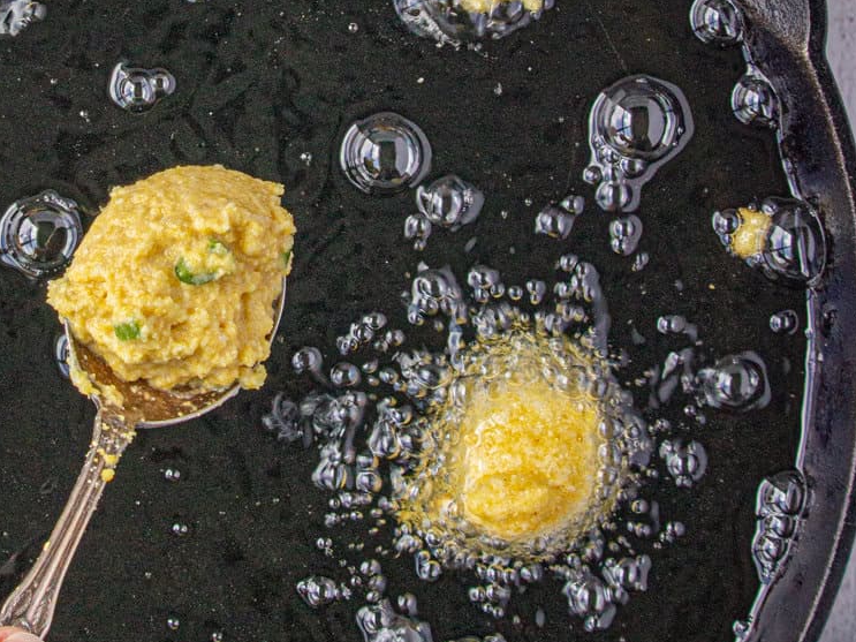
**The hushpuppy batter ball seen at (182,279) — depth?
A) 512mm
B) 1027mm**
A

**Estimate the distance from the camera to the surface at (421,482).
A) 852mm
B) 545mm**
B

**Where along the depth axis is the metal spoon seen at (101,466), counting from the camera?
A) 347mm
B) 542mm**
B

**What's the distance to the spoon handle seen at (68,528) from the camera position?
A) 537mm
B) 1738mm
C) 299mm
D) 966mm**
A

**Please estimate how far the metal spoon seen at (101,466) lies from the surface at (198,288).
A) 77mm
B) 38mm
C) 54mm**
C

**Using depth, how far is the hushpuppy batter ball seen at (182,279) from the spoon handle seen at (68,528)?
A) 152mm
B) 65mm
C) 99mm**
B

**What depth does the camera see the surface at (451,634) at?
A) 846mm
B) 546mm**
B

**How much distance separates the camera from the surface at (198,288)?
A) 512mm
B) 259mm
C) 364mm**
A

